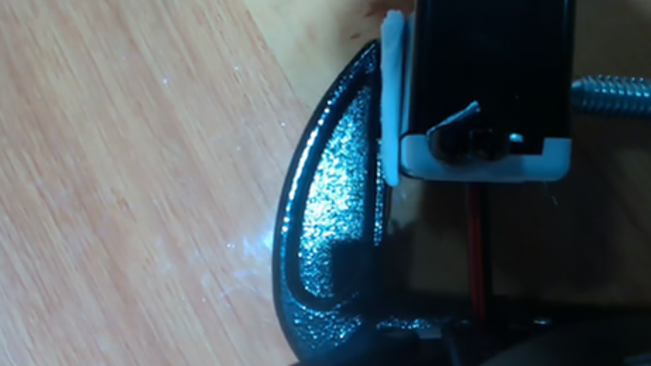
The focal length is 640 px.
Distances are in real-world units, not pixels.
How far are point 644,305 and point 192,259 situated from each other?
183 mm

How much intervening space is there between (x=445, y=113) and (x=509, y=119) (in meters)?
0.018

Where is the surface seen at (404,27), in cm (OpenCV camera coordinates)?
(2.6, -5.2, 21.1)

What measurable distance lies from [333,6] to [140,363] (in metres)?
0.164

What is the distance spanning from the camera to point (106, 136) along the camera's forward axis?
26.4cm

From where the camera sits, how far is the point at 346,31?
256 millimetres

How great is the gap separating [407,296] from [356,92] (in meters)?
0.085

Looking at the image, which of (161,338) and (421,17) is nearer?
(421,17)

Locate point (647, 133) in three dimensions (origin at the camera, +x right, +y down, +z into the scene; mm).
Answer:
(129, -20, 249)

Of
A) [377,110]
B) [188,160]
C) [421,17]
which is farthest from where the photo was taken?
[188,160]

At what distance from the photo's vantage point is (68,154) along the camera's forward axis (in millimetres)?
265

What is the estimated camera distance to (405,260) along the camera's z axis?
25.7 cm

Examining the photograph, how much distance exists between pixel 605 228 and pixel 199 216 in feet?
0.537

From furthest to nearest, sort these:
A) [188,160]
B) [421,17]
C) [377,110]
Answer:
[188,160]
[377,110]
[421,17]

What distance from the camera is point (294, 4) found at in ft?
0.844

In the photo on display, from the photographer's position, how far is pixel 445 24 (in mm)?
174

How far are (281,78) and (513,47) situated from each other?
4.36 inches

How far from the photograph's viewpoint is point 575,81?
0.765 ft

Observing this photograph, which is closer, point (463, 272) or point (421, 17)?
point (421, 17)

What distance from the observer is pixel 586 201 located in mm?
252

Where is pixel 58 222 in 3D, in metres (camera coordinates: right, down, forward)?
(-0.107, 0.016, 0.267)

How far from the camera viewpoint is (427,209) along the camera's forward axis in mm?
256

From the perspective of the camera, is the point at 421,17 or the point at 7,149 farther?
the point at 7,149
